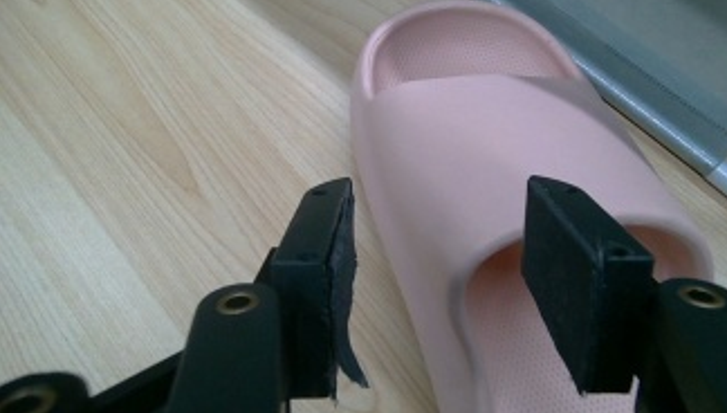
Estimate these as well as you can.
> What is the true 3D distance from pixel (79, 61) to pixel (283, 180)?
About 125 millimetres
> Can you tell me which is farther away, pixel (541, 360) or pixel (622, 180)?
Pixel (541, 360)
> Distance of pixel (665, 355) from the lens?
About 63 millimetres
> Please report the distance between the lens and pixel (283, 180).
About 221 millimetres
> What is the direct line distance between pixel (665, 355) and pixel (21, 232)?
About 244 millimetres
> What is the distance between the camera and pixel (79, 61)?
About 249 millimetres
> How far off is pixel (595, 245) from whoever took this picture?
About 72 millimetres
